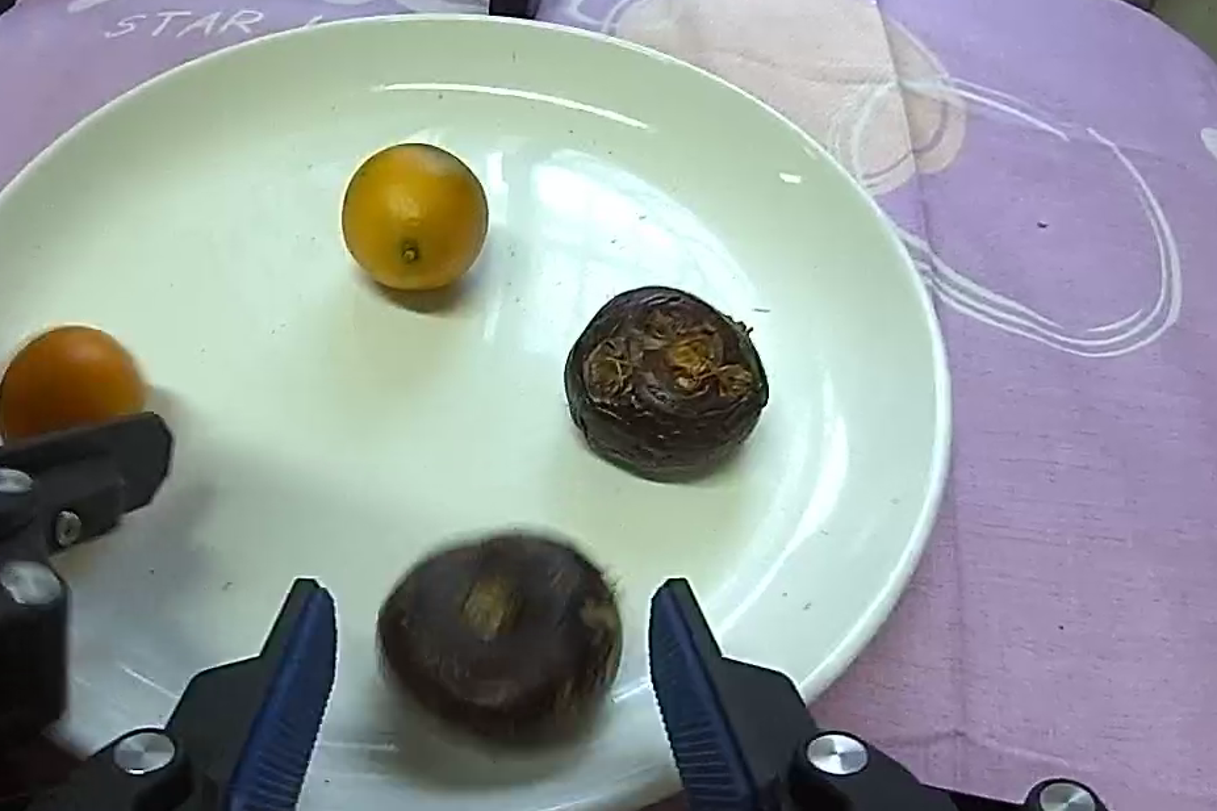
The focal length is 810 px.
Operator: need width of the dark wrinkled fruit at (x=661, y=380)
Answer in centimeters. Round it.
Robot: 4 centimeters.
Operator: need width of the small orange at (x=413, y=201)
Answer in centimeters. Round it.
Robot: 4 centimeters.
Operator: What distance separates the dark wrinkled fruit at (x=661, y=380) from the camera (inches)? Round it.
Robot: 7 inches.
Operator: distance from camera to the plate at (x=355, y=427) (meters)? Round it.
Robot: 0.19 meters.
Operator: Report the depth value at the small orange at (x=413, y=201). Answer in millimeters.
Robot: 190 millimeters.
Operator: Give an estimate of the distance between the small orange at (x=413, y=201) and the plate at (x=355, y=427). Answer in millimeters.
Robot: 56 millimeters.
